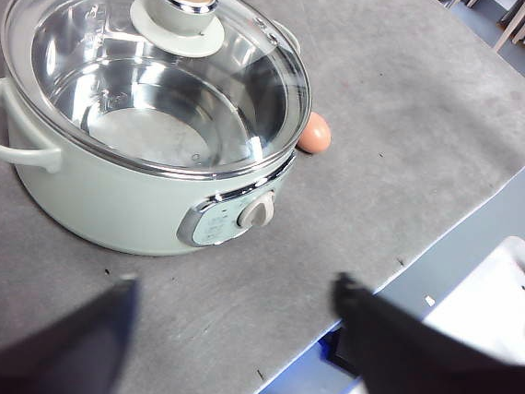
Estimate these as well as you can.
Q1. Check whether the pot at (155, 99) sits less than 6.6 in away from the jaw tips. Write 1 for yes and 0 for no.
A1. 0

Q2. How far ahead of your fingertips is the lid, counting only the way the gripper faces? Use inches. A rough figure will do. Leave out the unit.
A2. 14

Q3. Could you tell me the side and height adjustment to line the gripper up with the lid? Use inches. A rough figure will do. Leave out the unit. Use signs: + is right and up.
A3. (-3, 2)

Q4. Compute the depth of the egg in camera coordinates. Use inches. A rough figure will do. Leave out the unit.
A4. 20

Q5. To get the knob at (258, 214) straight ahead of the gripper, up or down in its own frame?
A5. down

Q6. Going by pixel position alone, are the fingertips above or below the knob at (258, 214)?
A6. below

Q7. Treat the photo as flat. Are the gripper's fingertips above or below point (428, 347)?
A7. above

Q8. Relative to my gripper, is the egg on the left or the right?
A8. right

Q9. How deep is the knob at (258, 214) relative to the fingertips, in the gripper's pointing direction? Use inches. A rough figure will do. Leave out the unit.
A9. 8

